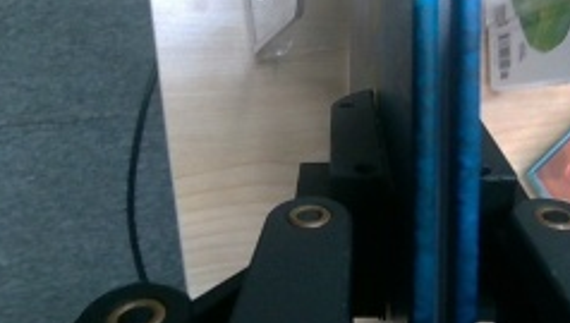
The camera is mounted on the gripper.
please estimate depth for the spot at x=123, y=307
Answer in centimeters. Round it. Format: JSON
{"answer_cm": 6}
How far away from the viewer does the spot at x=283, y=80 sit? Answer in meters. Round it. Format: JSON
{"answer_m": 0.34}
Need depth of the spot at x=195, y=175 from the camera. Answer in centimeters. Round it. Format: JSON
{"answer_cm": 34}
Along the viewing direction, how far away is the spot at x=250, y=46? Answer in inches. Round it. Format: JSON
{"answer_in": 13}
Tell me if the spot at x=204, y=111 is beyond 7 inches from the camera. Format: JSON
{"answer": true}
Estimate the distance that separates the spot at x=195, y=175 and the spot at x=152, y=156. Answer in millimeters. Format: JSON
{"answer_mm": 648}
